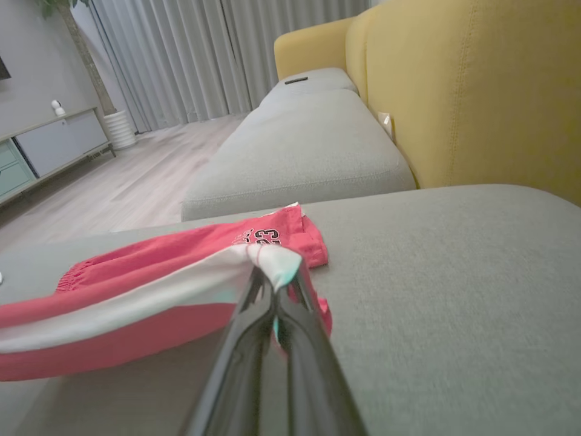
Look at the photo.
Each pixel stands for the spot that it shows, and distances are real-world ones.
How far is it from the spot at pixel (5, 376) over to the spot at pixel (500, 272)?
17.2 inches.
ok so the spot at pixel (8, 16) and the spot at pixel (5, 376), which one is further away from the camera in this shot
The spot at pixel (8, 16).
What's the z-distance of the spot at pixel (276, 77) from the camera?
143.9 inches.
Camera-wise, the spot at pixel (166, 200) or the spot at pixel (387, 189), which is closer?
The spot at pixel (387, 189).
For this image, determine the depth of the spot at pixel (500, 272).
11.5 inches.
